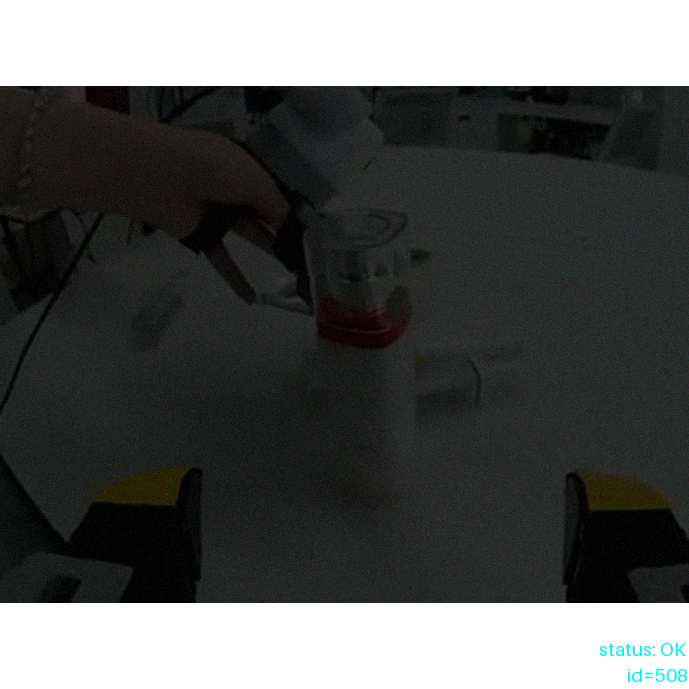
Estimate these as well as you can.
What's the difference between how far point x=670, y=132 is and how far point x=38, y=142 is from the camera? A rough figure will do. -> 1690 mm
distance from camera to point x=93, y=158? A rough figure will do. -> 173 mm
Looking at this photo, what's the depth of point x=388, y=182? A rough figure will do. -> 810 mm
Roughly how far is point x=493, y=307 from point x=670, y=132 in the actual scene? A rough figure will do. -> 2736 mm
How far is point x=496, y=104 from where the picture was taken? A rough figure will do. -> 2230 mm
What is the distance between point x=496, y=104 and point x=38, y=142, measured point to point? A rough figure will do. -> 2758 mm
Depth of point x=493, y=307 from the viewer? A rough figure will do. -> 403 mm
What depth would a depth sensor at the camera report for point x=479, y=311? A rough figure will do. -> 401 mm
